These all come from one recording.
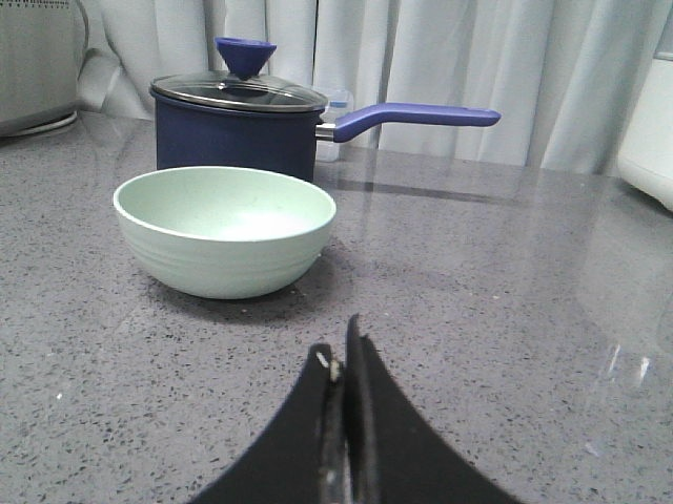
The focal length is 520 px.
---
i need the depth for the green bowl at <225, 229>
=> 38 centimetres
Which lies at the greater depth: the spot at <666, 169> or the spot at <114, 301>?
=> The spot at <666, 169>
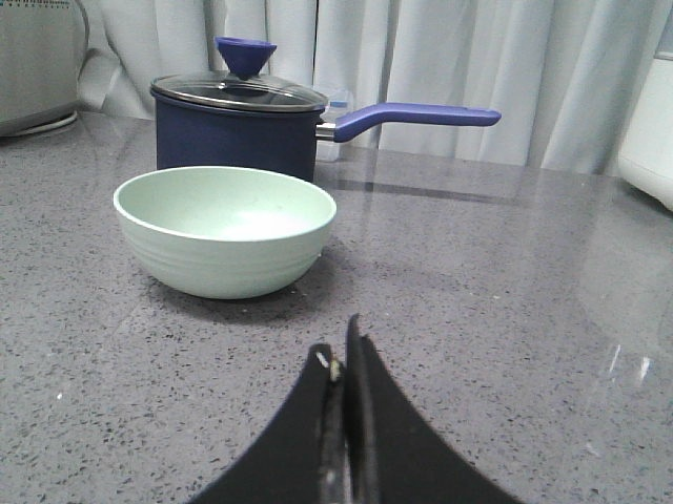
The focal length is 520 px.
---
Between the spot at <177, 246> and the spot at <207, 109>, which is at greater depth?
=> The spot at <207, 109>
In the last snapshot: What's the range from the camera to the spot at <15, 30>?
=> 55 centimetres
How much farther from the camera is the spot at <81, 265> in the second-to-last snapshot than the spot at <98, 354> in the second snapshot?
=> 8 centimetres
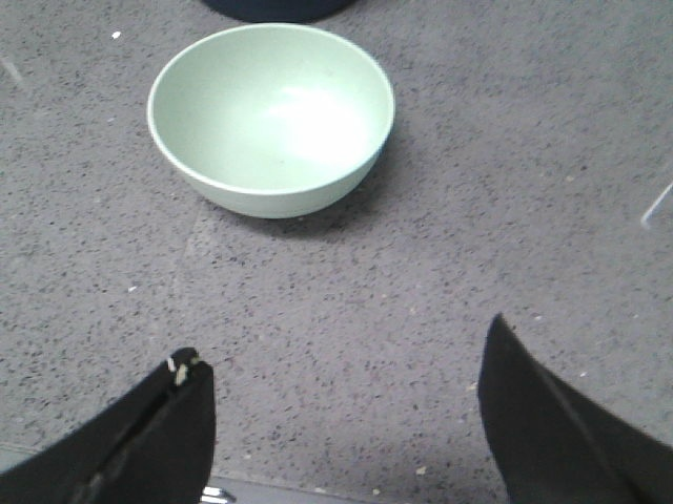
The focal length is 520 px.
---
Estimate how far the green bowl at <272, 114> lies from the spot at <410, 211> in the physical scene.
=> 12 centimetres
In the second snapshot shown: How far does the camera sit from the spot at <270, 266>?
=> 28 centimetres
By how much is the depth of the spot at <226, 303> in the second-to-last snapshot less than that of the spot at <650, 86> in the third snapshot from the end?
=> 29 centimetres
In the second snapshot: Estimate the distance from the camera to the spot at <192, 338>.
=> 28 centimetres
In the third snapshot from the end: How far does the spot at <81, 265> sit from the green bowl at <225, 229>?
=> 10 centimetres
